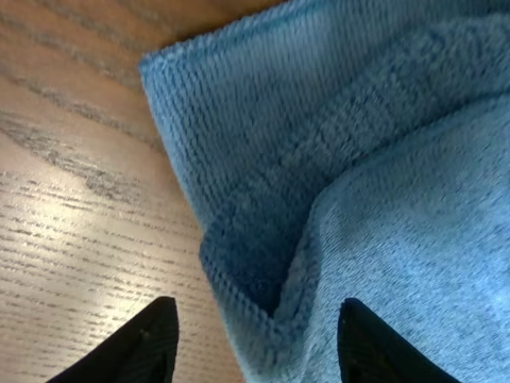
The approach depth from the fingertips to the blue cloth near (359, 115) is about four centimetres.
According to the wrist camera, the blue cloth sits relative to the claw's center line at five centimetres up.
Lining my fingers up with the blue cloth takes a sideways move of three centimetres to the right.
